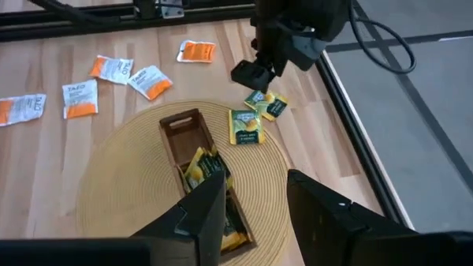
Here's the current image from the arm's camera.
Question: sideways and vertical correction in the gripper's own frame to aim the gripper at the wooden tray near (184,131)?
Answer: Left by 10.7 centimetres / down by 9.8 centimetres

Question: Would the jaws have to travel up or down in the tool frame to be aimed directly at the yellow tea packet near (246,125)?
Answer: Down

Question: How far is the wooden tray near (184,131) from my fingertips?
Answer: 38.5 centimetres

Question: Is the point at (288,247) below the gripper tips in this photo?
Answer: Yes

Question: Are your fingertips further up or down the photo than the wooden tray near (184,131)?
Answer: Down

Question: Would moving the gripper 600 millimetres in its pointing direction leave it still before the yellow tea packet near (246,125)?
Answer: No

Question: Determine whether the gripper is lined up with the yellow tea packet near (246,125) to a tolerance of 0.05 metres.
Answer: No

